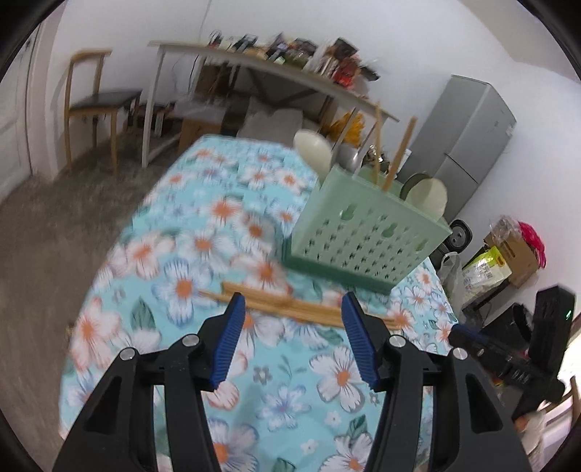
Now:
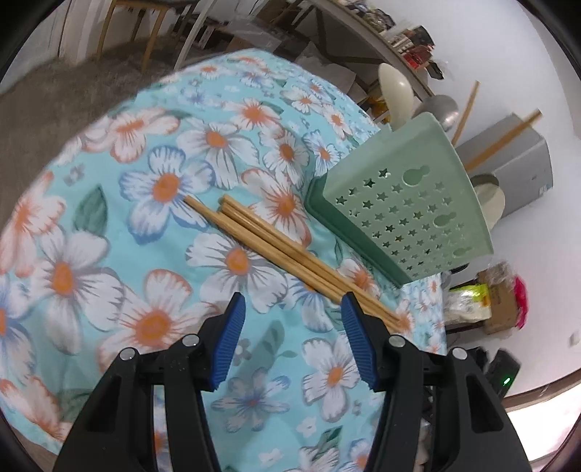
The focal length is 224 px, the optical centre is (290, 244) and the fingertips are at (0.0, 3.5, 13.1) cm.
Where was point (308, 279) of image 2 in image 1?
[299, 315]
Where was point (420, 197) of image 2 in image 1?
[361, 225]
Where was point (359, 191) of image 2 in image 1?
[315, 240]
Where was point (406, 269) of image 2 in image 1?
[385, 278]
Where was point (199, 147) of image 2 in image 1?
[194, 253]
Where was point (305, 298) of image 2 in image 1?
[300, 330]
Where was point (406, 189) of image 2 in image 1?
[347, 225]
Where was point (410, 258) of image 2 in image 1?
[382, 269]
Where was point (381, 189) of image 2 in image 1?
[330, 232]
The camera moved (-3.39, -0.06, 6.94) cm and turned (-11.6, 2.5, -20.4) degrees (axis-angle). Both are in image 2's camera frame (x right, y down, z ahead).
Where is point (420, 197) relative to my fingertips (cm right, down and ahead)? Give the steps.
In image 1: (361, 225)
Lens distortion: too large to triangulate
Estimated depth ≈ 16.7 cm
Right of the camera ≈ 11.2 cm
Down from the camera ≈ -4.1 cm
From the fingertips = (right, down, depth) - fingertips = (11.2, -4.1, 16.7) - (0.0, 3.5, 13.1) = (11.2, -7.6, 3.6) cm
Between the fingers? no
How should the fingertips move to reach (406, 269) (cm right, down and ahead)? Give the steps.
In image 1: (385, 278)
Lens distortion: too large to triangulate
Estimated depth ≈ 24.9 cm
Right of the camera ≈ 14.3 cm
Down from the camera ≈ 3.1 cm
From the fingertips = (right, down, depth) - fingertips = (14.3, 3.1, 24.9) - (0.0, 3.5, 13.1) = (14.3, -0.4, 11.8) cm
Between the fingers? no
